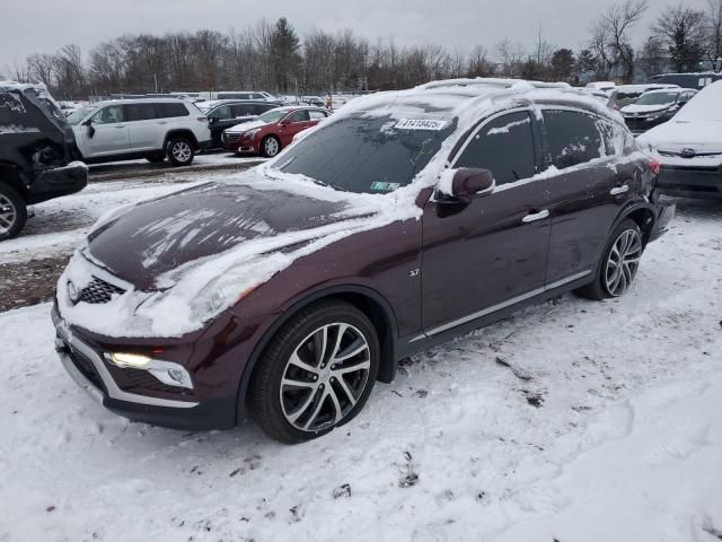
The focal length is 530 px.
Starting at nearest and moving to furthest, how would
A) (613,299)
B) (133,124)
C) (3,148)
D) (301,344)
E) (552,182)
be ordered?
1. (301,344)
2. (552,182)
3. (613,299)
4. (3,148)
5. (133,124)

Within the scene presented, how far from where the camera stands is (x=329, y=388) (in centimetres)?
286

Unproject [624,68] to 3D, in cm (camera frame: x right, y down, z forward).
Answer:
(3327, -2558, 6750)

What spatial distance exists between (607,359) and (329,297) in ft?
7.03

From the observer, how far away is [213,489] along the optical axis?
2.57m

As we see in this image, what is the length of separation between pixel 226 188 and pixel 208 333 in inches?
61.9

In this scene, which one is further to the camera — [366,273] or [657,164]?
[657,164]

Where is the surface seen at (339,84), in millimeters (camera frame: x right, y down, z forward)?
(-3198, -27143, 77688)

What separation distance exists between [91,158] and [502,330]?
1230cm

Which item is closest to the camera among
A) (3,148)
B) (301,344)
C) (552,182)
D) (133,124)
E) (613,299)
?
(301,344)

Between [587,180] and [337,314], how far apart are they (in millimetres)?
2417

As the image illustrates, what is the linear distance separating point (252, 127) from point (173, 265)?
13.9 metres

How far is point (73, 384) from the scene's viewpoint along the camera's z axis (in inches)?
134

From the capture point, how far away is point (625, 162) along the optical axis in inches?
175

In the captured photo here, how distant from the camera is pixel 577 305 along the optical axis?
4621mm

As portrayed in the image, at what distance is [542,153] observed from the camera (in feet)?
12.4

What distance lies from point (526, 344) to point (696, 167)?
5046 mm

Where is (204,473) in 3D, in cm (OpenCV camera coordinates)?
(-78, 101, 267)

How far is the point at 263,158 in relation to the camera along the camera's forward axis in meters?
15.4

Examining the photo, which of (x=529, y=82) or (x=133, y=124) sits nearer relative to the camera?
(x=529, y=82)

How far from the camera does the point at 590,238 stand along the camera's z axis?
13.8ft

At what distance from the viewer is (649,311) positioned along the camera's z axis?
446cm

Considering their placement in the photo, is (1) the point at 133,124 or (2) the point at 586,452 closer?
(2) the point at 586,452
